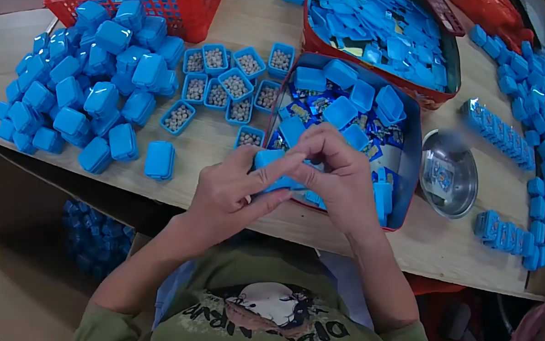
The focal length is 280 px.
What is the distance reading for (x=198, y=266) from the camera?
43.5cm

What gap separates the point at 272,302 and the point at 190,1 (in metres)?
0.479

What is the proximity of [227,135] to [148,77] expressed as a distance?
168mm

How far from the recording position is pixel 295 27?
52.0 centimetres

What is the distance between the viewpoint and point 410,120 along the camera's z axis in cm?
48.4

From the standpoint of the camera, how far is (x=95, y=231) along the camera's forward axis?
967 millimetres

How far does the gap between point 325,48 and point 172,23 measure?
11.93 inches

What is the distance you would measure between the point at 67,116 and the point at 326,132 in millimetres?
391

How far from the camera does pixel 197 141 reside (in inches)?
18.41

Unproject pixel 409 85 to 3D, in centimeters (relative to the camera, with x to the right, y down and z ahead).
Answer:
(26.1, -16.0, 46.7)

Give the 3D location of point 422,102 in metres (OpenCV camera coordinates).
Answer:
(0.313, -0.142, 0.508)

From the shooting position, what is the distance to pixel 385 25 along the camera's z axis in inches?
20.87

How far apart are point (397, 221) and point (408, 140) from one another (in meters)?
0.160

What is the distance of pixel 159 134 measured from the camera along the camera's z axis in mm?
459

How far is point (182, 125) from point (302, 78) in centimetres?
22.7

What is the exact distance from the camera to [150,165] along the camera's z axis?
40.5cm

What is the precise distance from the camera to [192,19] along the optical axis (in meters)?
0.441

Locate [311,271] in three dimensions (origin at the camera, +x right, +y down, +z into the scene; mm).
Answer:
(72, 176, 473)
